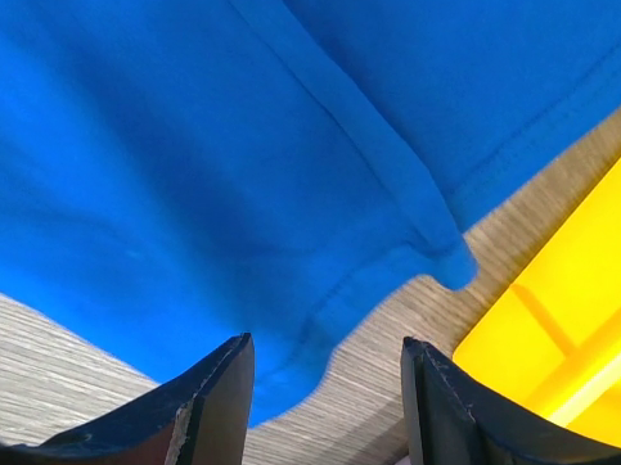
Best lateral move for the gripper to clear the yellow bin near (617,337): left.
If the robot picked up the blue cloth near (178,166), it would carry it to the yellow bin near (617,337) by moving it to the right in the frame.
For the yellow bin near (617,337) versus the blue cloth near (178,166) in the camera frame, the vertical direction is down.
